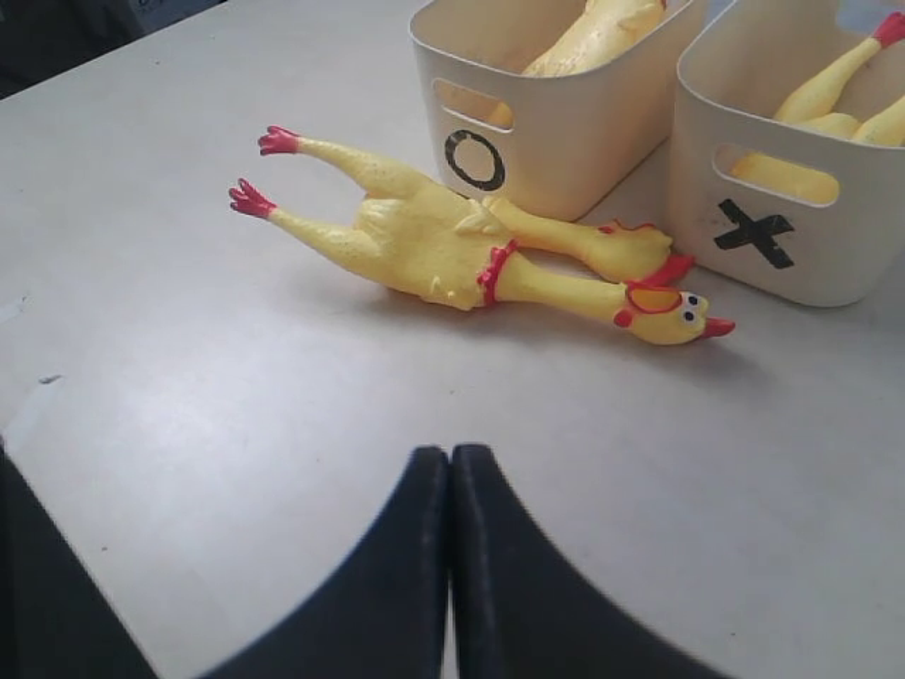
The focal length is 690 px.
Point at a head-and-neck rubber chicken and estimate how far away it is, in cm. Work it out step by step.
Location: (419, 239)
Endpoints: (459, 309), (499, 219)
Size in the image = sqrt((499 - 459)^2 + (309 - 219)^2) = 98 px
True size: about 7.2 cm
Distance = focal length * true size / size in the image = 690 * 7.2 / 98 = 50.7 cm
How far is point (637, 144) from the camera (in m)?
0.588
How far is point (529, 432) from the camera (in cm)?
45.1
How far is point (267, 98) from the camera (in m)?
0.781
